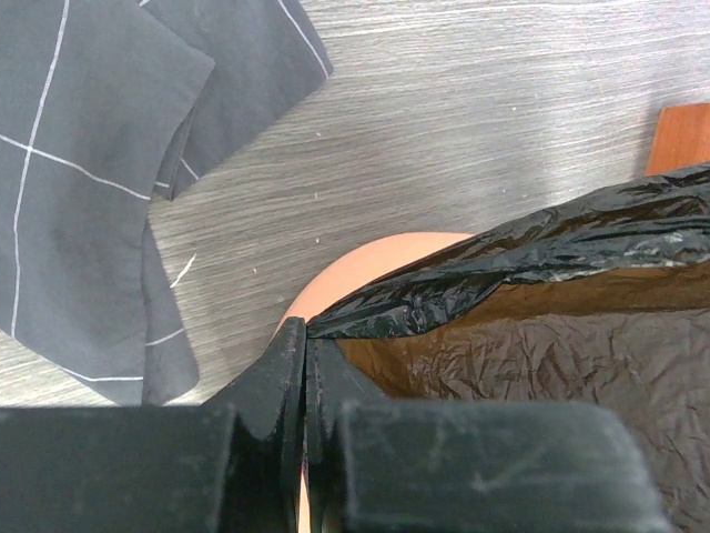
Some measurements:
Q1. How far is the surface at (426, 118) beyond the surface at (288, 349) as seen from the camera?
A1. 207 mm

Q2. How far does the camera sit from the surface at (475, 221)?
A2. 355 mm

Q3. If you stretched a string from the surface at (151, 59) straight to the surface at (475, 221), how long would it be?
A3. 237 mm

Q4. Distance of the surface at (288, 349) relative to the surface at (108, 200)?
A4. 161 mm

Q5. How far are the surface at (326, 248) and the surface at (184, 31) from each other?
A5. 143 mm

